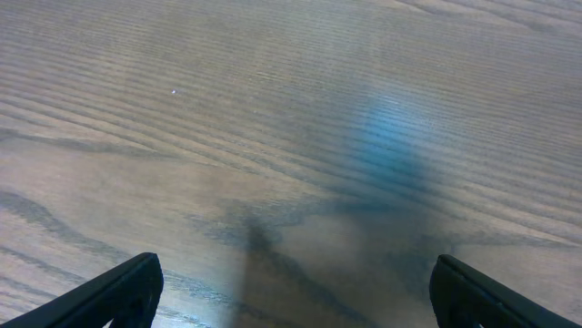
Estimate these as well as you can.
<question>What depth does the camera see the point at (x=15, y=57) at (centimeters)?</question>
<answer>Around 23 cm.</answer>
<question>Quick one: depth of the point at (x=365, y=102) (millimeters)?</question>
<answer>Around 214 mm.</answer>
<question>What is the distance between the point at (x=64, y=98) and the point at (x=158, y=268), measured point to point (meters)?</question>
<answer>Around 0.19 m.</answer>
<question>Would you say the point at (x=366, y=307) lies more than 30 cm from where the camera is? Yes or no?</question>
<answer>No.</answer>
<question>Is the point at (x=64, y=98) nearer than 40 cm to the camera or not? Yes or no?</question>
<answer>Yes.</answer>
